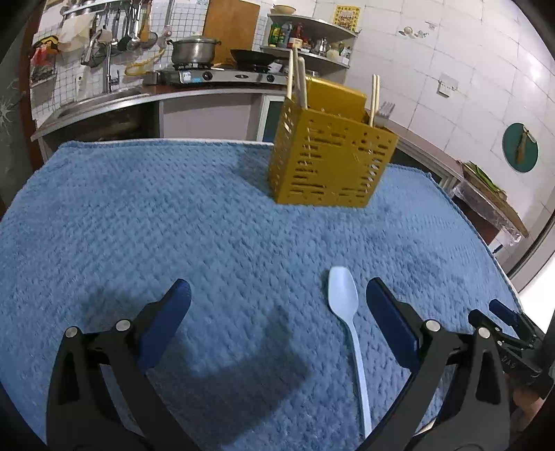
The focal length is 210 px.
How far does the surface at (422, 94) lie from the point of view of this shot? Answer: 1.089 m from the camera.
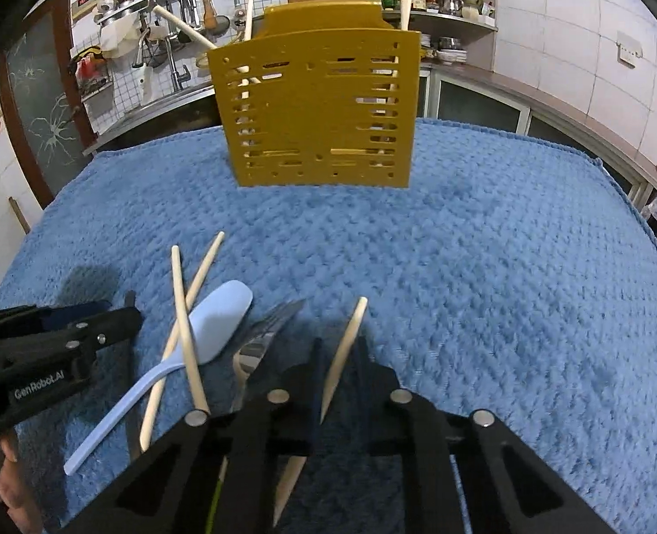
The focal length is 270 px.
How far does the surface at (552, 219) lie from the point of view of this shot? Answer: 0.182 m from the camera.
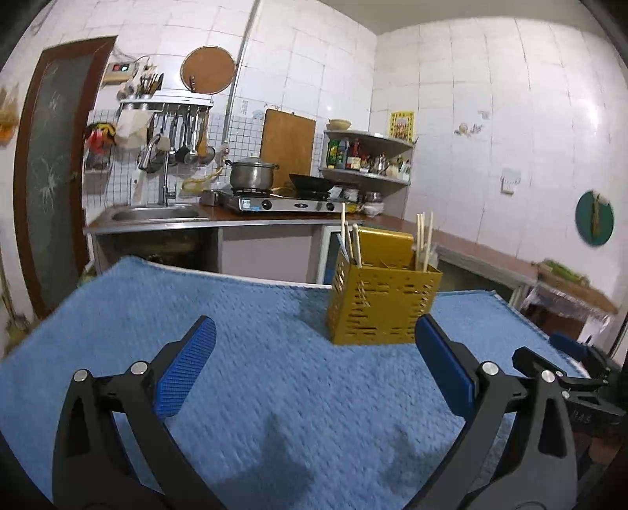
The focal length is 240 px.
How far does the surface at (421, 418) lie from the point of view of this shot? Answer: 0.212 m from the camera.
